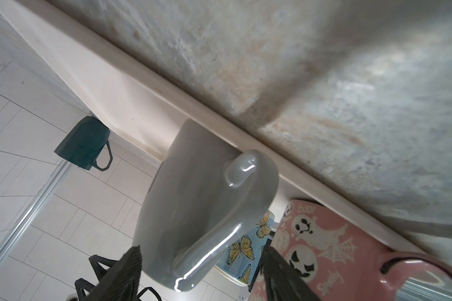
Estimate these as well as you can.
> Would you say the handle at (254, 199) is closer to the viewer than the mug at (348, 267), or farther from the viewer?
closer
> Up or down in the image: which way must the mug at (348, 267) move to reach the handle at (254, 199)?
up
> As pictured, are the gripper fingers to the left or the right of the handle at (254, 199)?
left
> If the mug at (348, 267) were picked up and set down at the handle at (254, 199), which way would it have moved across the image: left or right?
left
